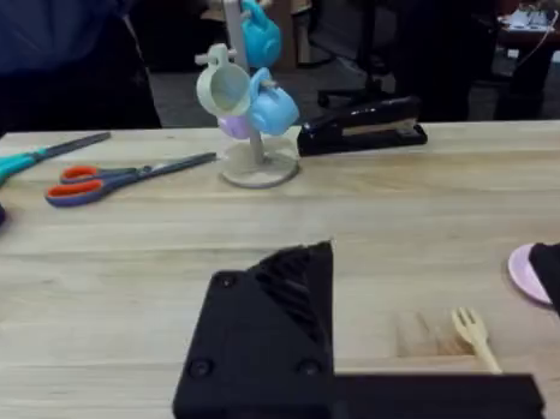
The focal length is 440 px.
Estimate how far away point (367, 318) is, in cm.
39.7
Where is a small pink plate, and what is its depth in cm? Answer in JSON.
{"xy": [524, 286], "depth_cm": 41.0}
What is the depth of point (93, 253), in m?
0.463
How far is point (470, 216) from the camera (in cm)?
50.2
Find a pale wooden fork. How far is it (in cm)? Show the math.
Location: (469, 322)
Edge pixels: (457, 309), (498, 363)
Span in pixels = sqrt((498 - 457)**2 + (363 - 309)**2) = 68 px
Physical span ~ 5.7 cm
Depth = focal length * physical span / span in pixels = 440 * 5.7 / 68 = 36.9 cm
